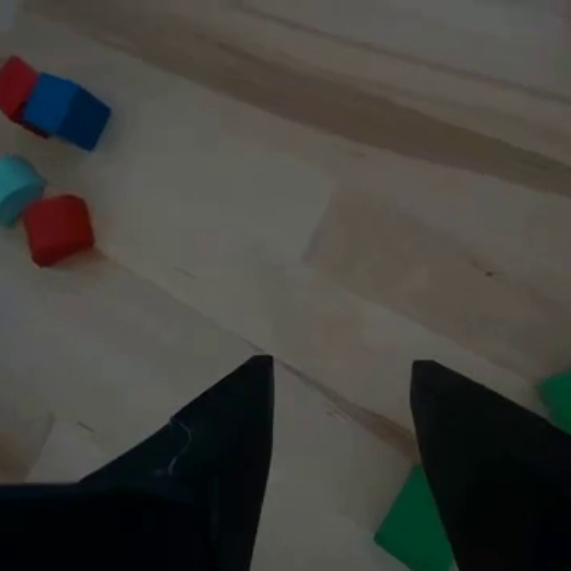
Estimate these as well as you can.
Input: Suppose someone pokes the blue cube near <67, 113> so it slides right in the picture; does it go away from the centre or toward the centre of the frame?
Output: Toward the centre.
Input: To tow the small red block near <57, 216> toward the nearer side edge of the picture, do you pull it left?
Output: Yes.
Input: To set a cup down right next to the blue cube near <67, 113>, which side of the image should it go on, right or left?
Output: Left.
